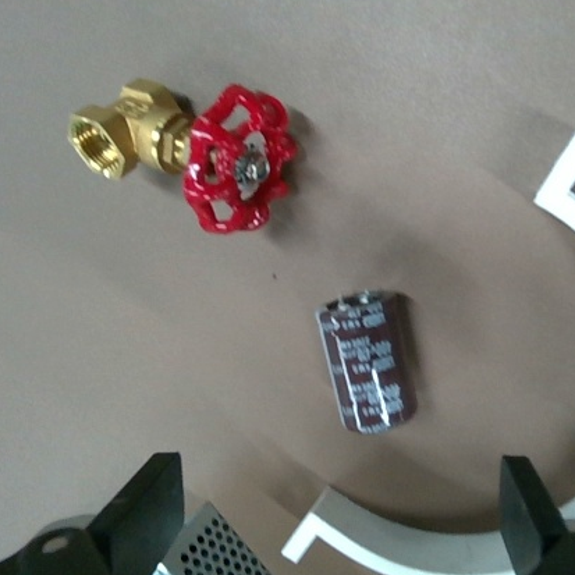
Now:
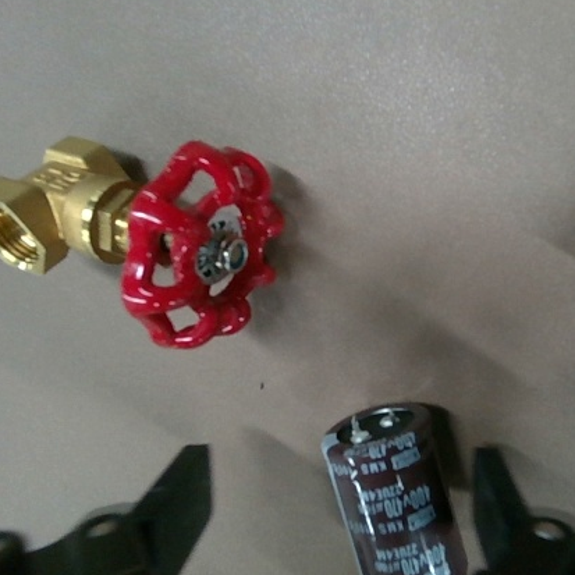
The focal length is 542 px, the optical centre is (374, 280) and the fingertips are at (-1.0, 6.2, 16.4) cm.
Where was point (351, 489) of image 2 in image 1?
[334, 342]
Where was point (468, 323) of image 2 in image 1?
[428, 231]
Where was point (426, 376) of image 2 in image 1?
[396, 271]
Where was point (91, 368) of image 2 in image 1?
[144, 260]
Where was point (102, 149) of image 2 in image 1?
[163, 89]
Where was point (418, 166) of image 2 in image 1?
[397, 112]
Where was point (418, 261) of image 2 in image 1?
[394, 183]
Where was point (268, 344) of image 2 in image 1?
[280, 244]
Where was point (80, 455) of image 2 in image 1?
[132, 329]
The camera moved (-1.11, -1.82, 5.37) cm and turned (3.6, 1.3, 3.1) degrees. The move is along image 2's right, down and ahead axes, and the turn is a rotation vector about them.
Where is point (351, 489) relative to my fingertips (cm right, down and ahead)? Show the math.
Match in image 1: (334, 342)
Lens distortion: small
Corrected for the turn = (334, 342) rotated by (-3.6, -1.3, -3.1) degrees = (326, 379)
Parallax in y = 379 − 489 = -110 px
Pixels from centre = 379 − 280 = 99 px
Depth = (focal length × move down − pixels from centre × move ahead) / parallax = (542 × (-1.82) − 99 × 5.37) / (-110) = (-986.44 − 531.63) / (-110) = -1518.07 / (-110) = 13.8 cm
Right of the camera = (x − centre x) × depth / focal length = (351 − 374) × 13.8 / 542 = -0.6 cm
Down from the camera = (y − centre y) × depth / focal length = (489 − 280) × 13.8 / 542 = 5.3 cm
Offset = (right, down, depth) − fingertips = (-0.6, 5.3, 13.8) − (-1.0, 6.2, 16.4) = (0.4, -0.9, -2.6) cm
Between the fingers? maybe
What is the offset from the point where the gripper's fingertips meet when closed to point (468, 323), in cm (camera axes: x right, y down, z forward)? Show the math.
Match in image 1: (428, 231)
Lens distortion: small
Corrected for the turn = (428, 231) rotated by (-3.6, -1.3, -3.1) degrees = (414, 263)
Parallax in y = 263 − 323 = -60 px
Pixels from centre = 263 − 280 = -17 px
Depth = (focal length × move down − pixels from centre × move ahead) / parallax = (542 × (-1.82) − (-17) × 5.37) / (-60) = (-986.44 − (-91.29)) / (-60) = -895.15 / (-60) = 14.9 cm
Right of the camera = (x − centre x) × depth / focal length = (468 − 374) × 14.9 / 542 = 2.6 cm
Down from the camera = (y − centre y) × depth / focal length = (323 − 280) × 14.9 / 542 = 1.2 cm
Offset = (right, down, depth) − fingertips = (2.6, 1.2, 14.9) − (-1.0, 6.2, 16.4) = (3.6, -5.0, -1.5) cm
Between the fingers? no
